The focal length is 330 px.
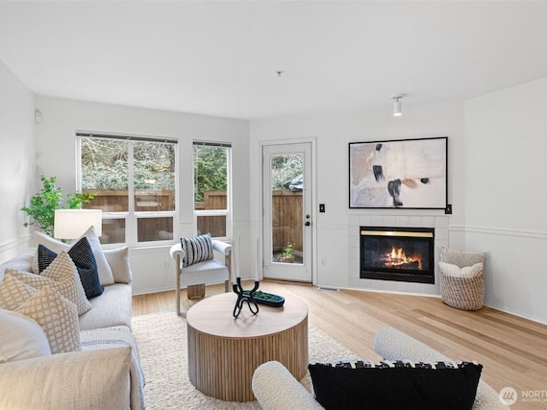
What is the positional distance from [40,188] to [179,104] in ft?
5.96

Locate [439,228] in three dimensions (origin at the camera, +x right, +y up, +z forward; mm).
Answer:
(2033, -282, 3980)

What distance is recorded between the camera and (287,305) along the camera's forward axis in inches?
97.0

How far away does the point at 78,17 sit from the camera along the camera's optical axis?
2.07 metres

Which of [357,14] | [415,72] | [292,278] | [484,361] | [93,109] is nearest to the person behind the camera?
[357,14]

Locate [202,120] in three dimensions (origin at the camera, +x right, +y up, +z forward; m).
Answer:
(-0.98, 1.17, 4.59)

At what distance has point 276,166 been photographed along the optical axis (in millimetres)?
4805

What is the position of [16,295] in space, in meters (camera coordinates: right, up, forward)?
(-1.11, -0.39, 1.45)

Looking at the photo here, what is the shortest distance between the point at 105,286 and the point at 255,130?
9.75 ft

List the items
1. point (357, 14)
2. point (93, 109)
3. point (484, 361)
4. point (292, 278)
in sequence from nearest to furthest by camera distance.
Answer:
point (357, 14)
point (484, 361)
point (93, 109)
point (292, 278)

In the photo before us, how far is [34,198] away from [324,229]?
131 inches

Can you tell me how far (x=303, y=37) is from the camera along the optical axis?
2299mm

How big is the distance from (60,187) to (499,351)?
15.2 feet

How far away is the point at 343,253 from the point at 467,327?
1724 millimetres

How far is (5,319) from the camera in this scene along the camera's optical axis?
1054 millimetres

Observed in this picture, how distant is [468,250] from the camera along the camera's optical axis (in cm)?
383

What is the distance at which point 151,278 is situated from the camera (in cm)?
429

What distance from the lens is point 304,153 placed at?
183 inches

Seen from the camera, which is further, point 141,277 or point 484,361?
point 141,277

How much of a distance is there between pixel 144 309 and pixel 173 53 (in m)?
2.63

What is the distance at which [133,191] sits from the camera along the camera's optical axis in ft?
14.0

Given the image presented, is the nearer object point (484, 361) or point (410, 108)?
point (484, 361)

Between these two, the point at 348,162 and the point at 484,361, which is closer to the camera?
the point at 484,361
